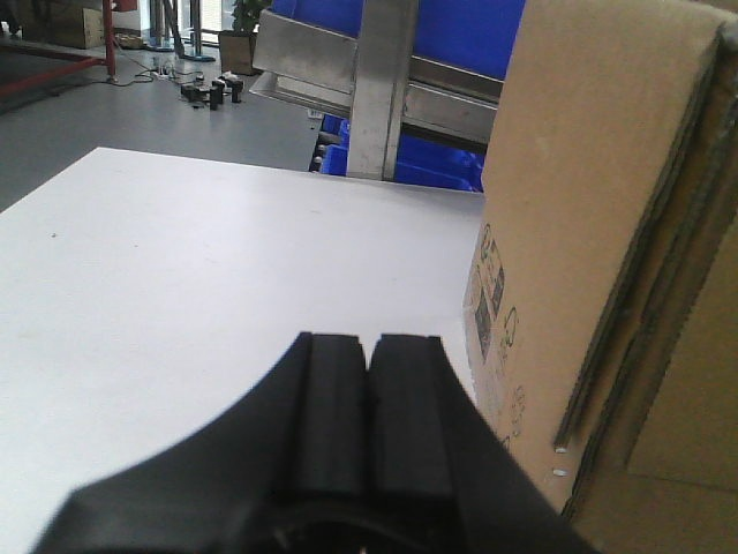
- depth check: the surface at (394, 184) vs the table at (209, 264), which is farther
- the surface at (394, 184)
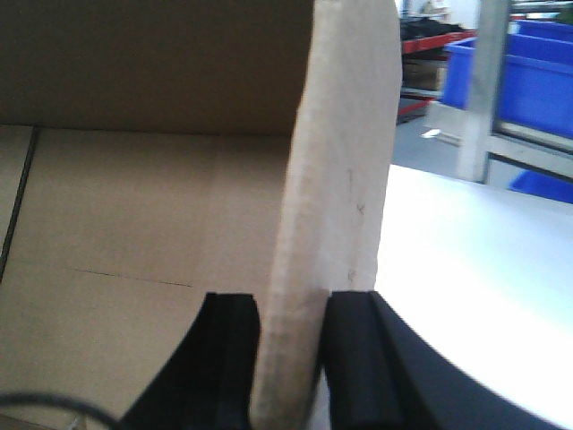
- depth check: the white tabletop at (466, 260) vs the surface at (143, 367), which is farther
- the white tabletop at (466, 260)
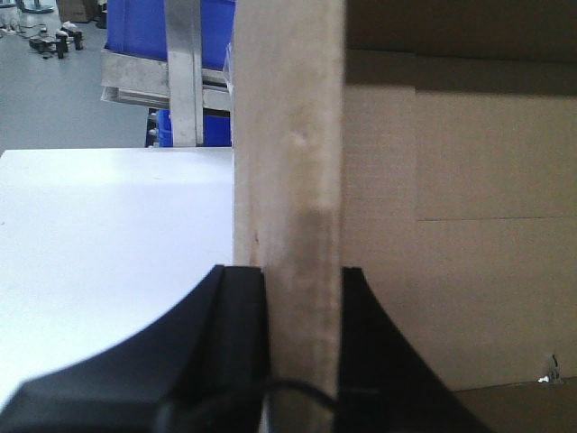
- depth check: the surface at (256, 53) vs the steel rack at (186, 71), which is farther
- the steel rack at (186, 71)
